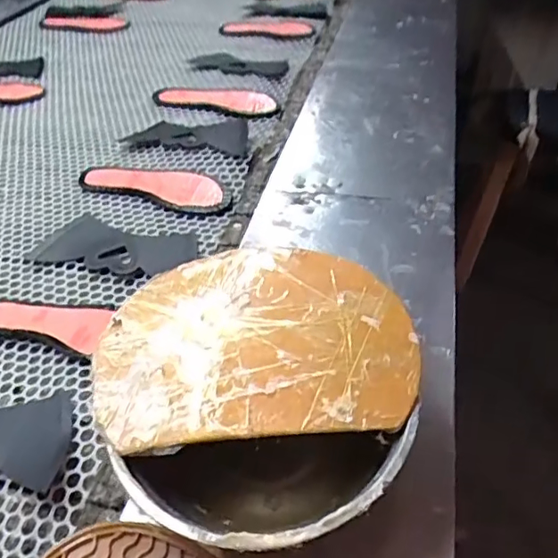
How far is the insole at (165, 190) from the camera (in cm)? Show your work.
Opposite edges: (81, 174), (232, 199)
Real span ≈ 21.9 cm
Apparent span = √((232 − 81)² + (199 − 174)²) = 153 px
Focal length ≈ 540 px
Distance = focal length × real span ÷ apparent span = 540 × 21.9 ÷ 153 = 77.3 cm
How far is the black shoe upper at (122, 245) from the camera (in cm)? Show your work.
Opposite edges: (48, 237), (194, 258)
Real span ≈ 18.6 cm
Apparent span = √((194 − 48)² + (258 − 237)²) = 148 px
Distance = focal length × real span ÷ apparent span = 540 × 18.6 ÷ 148 = 67.9 cm
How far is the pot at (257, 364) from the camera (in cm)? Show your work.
Opposite edges: (92, 364), (417, 335)
Real span ≈ 26.0 cm
Apparent span = √((417 − 92)² + (364 − 335)²) = 326 px
Distance = focal length × real span ÷ apparent span = 540 × 26.0 ÷ 326 = 43.1 cm
